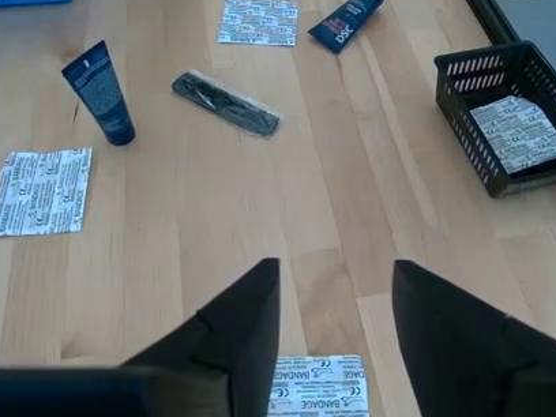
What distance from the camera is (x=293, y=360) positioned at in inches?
13.48

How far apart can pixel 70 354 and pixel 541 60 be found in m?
0.505

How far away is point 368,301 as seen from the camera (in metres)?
0.365

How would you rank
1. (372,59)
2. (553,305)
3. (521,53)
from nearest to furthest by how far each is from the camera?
(553,305), (521,53), (372,59)

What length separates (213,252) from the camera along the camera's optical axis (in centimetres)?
38.9

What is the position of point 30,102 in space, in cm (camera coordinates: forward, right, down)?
(47.6, -26.0, -11.2)

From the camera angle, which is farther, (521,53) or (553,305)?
(521,53)

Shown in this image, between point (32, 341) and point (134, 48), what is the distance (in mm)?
333

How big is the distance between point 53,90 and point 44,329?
10.32 inches

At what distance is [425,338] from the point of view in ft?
0.277

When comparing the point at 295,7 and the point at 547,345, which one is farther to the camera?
the point at 295,7

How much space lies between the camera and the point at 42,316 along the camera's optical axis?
0.363 meters

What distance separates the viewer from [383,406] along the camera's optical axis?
325 millimetres

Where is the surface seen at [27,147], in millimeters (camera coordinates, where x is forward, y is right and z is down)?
(447, -246, -60)

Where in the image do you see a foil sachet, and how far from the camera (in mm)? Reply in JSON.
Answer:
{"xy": [319, 395], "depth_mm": 329}

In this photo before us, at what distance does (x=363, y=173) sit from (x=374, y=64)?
15.2 cm

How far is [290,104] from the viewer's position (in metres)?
0.472

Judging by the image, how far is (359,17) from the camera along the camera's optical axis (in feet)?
1.688
